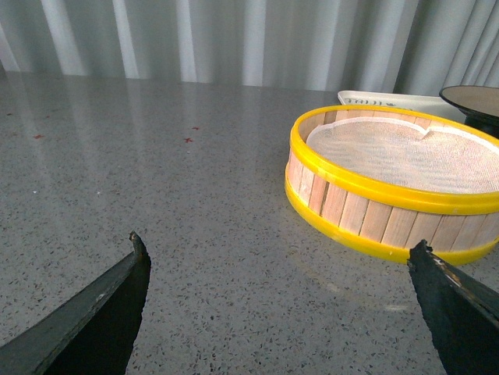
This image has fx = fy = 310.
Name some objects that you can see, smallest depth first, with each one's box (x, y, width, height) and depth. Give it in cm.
yellow wooden oval basket: [285, 105, 214, 160]; 24.8 cm
white plastic tray: [338, 91, 127, 32]; 68.8 cm

